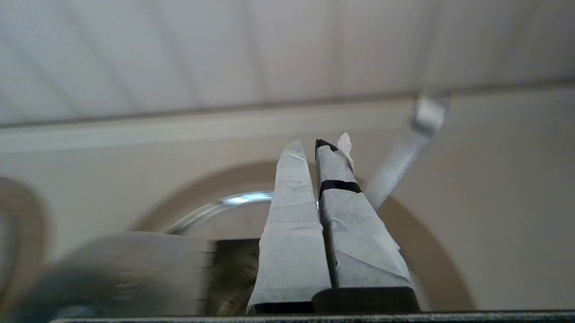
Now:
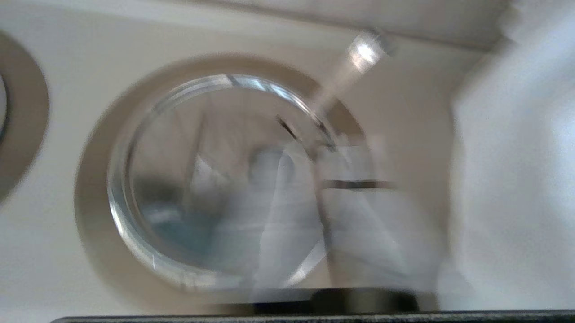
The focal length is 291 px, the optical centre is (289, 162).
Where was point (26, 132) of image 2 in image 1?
[15, 287]
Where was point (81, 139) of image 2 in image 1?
hidden
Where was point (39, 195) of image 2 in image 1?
out of view
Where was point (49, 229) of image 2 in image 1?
out of view
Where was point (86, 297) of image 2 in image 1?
out of view
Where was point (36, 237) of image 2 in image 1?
out of view
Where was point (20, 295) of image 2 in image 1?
out of view
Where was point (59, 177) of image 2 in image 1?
out of view
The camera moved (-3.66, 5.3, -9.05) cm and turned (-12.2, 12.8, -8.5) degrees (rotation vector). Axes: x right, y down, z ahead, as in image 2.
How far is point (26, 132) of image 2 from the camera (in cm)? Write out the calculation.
Match in image 1: (15, 287)
Lens distortion: small
Without the rotation = (15, 287) rotated by (12.2, -12.8, 8.5) degrees = (-134, 189)
Disparity in x = -134 − 26 = -160 px
Pixels from centre = -134 − 289 = -423 px
Depth = (focal length × move right − pixels from centre × move ahead) / disparity = (291 × (-3.66) − (-423) × (-9.05)) / (-160) = (-1065.06 − 3828.15) / (-160) = -4893.21 / (-160) = 30.6 cm
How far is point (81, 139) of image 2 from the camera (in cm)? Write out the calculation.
Match in image 1: hidden, so can't triangulate
Depth ≈ 31.3 cm
